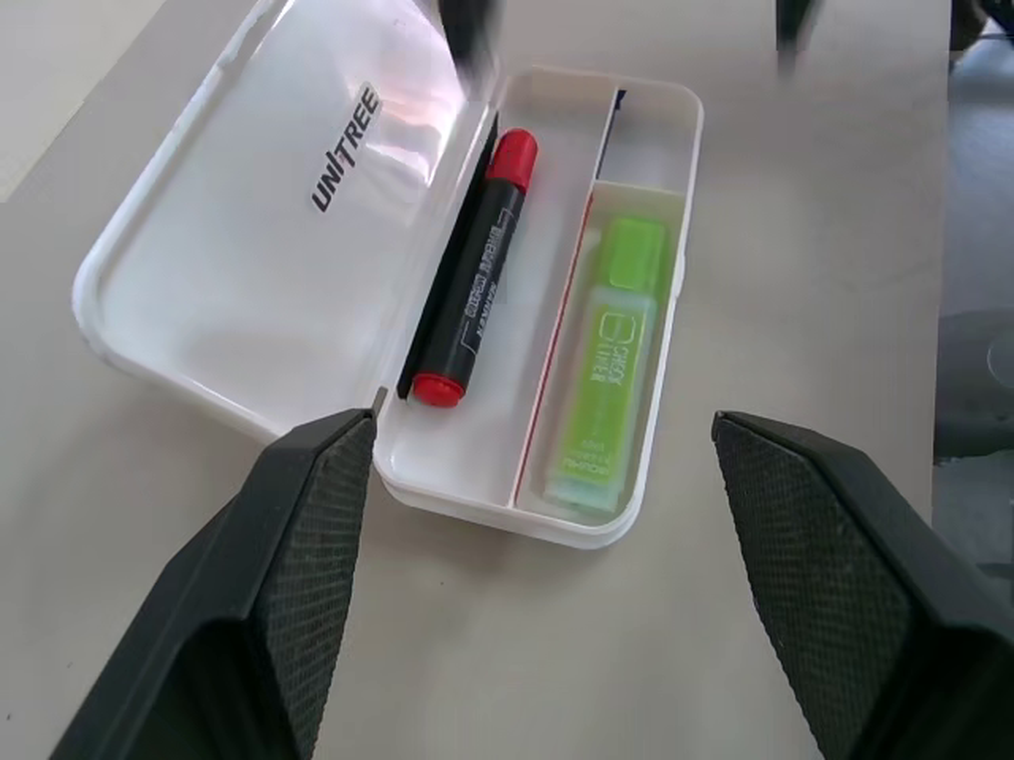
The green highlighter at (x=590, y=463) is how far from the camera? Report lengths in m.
0.195 m, roughly.
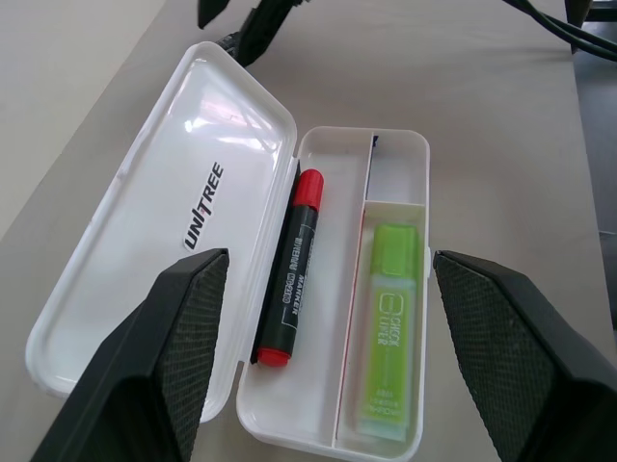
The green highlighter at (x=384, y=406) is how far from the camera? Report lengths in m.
0.174 m, roughly.
